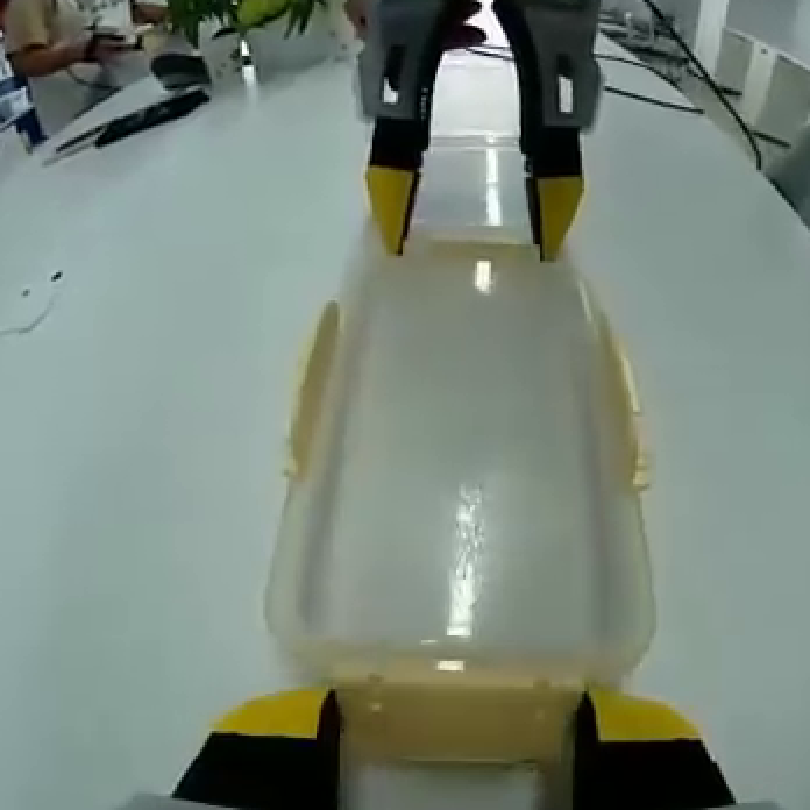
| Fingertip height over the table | 2.1 centimeters |
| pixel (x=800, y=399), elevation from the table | 0.0 centimeters |
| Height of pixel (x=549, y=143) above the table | 7.5 centimeters |
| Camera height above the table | 15.4 centimeters |
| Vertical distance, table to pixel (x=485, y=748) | 2.4 centimeters |
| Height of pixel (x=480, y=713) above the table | 2.9 centimeters |
